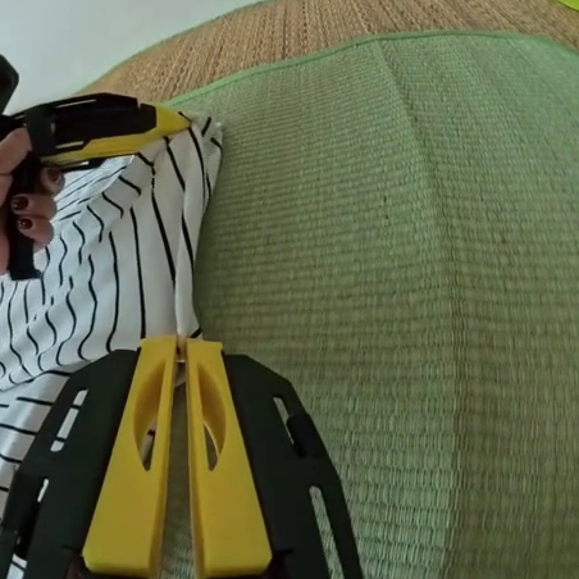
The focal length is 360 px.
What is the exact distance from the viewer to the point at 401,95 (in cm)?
29.8

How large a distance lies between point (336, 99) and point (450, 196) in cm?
16.1

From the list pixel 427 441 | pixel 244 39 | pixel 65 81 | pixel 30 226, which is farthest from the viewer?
pixel 65 81

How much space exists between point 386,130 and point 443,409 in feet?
0.700

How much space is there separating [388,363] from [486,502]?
0.082 metres

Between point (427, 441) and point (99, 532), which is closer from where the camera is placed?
point (99, 532)

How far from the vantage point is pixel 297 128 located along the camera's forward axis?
1.050 ft

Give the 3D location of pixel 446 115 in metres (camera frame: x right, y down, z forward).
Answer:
(0.131, -0.138, 0.269)

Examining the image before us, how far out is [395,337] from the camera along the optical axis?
0.624 ft

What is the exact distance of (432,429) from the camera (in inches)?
6.26

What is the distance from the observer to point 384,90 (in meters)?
0.308

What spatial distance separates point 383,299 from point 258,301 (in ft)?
0.254

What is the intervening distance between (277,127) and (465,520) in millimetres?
329

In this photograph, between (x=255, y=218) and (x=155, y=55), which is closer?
(x=255, y=218)

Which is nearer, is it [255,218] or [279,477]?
[279,477]

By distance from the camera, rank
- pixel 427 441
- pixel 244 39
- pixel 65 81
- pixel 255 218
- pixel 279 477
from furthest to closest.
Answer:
pixel 65 81 → pixel 244 39 → pixel 255 218 → pixel 427 441 → pixel 279 477

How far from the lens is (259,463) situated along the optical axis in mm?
74

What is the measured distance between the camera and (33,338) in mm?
268

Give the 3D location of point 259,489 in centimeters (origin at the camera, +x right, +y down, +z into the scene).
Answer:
(-0.4, 4.1, 6.8)

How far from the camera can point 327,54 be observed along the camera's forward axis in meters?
0.381

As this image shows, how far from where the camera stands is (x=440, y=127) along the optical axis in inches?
10.37

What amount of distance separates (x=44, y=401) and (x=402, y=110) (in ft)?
1.224

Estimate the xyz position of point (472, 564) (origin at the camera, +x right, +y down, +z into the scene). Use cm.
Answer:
(8.9, 10.9, 12.1)
